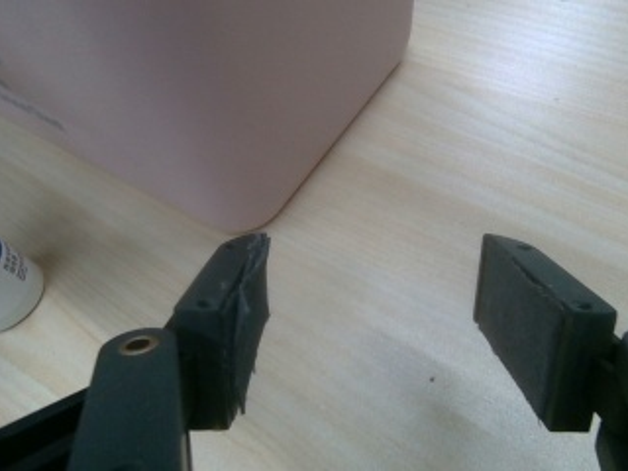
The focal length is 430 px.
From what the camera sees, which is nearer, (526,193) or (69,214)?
(526,193)

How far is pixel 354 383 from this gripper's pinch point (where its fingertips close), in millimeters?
47

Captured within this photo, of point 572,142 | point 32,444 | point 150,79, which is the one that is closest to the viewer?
point 32,444

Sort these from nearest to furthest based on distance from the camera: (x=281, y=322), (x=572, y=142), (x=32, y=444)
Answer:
(x=32, y=444) → (x=281, y=322) → (x=572, y=142)

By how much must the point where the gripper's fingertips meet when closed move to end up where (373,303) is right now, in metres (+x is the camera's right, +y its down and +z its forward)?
(0.008, 0.015, 0.039)

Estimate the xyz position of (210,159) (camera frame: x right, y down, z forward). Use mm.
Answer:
(-33, -24, 137)

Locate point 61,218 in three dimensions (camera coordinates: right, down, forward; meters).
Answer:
(-0.109, -0.007, 0.188)

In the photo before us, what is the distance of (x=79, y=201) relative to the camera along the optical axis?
0.630 feet

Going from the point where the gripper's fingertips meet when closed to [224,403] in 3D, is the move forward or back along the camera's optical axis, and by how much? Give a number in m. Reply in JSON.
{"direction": "back", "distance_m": 0.040}

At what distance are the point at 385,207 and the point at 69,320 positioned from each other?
12.8 centimetres

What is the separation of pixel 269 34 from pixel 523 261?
0.094 m

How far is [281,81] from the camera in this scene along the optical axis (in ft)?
0.456

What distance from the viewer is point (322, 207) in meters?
0.176

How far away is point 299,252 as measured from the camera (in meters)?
0.166

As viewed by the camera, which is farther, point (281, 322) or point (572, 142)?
point (572, 142)

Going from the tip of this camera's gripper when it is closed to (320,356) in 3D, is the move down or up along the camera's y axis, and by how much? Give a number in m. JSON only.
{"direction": "down", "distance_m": 0.032}

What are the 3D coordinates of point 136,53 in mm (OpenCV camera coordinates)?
(-44, -45, 106)

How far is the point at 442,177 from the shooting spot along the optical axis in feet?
0.580

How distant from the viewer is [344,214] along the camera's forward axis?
0.172 metres

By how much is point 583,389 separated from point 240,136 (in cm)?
11.1

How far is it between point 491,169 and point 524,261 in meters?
0.105

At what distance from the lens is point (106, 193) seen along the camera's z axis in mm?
193

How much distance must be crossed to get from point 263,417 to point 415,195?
0.102 metres

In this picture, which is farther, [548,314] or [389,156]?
[389,156]

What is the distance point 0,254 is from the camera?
0.151 meters

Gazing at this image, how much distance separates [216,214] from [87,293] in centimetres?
5.9

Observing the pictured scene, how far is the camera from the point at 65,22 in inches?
4.13
